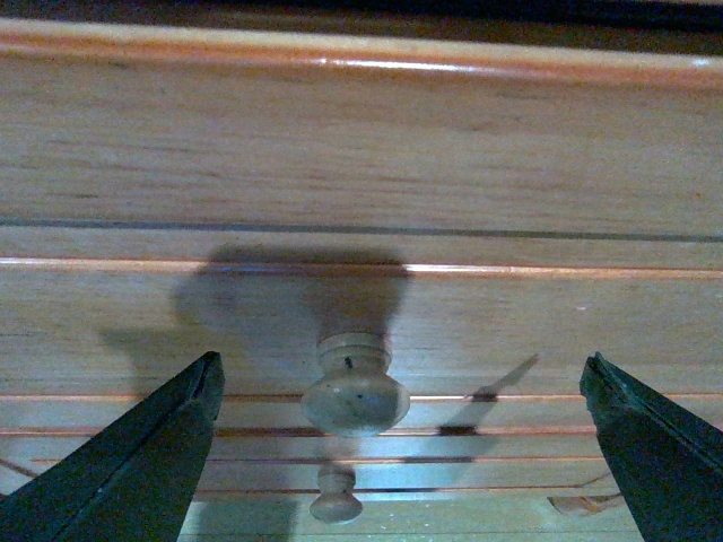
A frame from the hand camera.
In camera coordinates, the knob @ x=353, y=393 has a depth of 92 mm.
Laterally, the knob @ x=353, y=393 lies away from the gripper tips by 11 mm left.
